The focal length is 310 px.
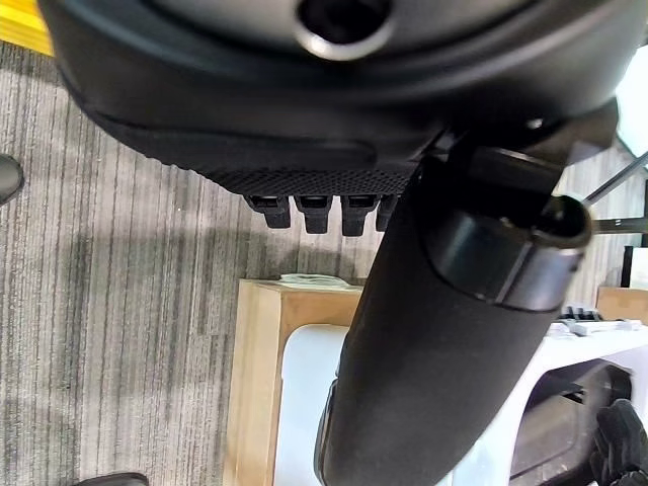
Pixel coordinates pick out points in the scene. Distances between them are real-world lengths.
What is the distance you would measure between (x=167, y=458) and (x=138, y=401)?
114mm

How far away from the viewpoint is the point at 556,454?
0.330m

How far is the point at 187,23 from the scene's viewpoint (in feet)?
0.126

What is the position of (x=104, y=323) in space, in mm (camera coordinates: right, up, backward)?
(-364, -104, -481)

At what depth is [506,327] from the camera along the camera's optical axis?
0.183 ft

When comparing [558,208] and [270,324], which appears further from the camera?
[270,324]

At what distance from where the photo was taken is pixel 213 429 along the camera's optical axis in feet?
1.839

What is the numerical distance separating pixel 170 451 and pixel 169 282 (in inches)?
11.24

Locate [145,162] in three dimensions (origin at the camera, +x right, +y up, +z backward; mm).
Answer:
(-314, 151, -501)

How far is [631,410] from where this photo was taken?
1.079ft

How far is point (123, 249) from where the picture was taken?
48.9cm

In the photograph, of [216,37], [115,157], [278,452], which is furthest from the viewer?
[115,157]

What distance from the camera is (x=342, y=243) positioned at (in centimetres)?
68.7

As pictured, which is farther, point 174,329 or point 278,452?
point 174,329

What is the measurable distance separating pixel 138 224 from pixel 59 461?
37.1 centimetres

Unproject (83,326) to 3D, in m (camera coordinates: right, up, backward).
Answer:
(-0.388, -0.107, -0.469)

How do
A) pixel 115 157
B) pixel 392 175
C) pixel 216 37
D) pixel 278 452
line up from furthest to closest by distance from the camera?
pixel 115 157
pixel 278 452
pixel 392 175
pixel 216 37

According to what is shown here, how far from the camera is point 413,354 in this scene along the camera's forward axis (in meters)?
0.061

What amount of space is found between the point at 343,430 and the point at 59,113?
608 millimetres

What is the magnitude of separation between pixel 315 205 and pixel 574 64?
116 millimetres

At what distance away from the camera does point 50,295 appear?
44.8 cm

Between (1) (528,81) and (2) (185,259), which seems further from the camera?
(2) (185,259)

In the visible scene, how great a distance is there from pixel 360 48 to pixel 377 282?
0.041m
